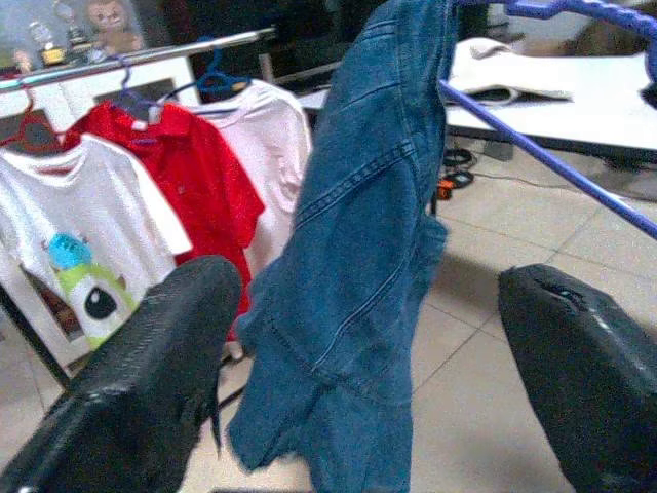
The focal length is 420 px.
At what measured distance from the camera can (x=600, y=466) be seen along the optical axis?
0.07 m

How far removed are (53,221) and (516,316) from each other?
0.87 m

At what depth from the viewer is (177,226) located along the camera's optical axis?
2.501 feet

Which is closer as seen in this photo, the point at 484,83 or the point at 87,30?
the point at 484,83

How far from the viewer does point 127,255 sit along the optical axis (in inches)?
31.14

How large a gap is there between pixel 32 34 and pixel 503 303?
1.42 metres

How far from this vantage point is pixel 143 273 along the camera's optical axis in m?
0.81

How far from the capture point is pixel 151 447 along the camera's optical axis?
64 millimetres

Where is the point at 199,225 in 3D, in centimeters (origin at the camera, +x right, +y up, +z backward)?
(-27.4, 4.7, -86.9)

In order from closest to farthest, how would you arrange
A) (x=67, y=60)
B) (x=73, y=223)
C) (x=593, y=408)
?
(x=593, y=408), (x=73, y=223), (x=67, y=60)

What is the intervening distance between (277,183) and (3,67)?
0.79 metres

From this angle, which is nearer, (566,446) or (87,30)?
(566,446)

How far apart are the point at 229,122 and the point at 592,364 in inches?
35.30

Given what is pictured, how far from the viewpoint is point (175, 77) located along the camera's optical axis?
1136 millimetres

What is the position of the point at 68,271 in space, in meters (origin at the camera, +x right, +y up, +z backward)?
(-0.506, -0.045, -0.796)

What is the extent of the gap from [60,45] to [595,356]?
1452mm

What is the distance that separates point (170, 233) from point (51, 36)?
80.9 centimetres

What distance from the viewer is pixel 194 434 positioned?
7.8 centimetres

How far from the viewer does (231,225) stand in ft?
2.84

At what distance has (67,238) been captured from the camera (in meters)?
0.78

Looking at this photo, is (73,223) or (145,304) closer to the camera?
(145,304)

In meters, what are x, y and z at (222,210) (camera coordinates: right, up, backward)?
(-0.222, 0.078, -0.852)

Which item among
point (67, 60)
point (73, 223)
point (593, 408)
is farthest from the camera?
point (67, 60)
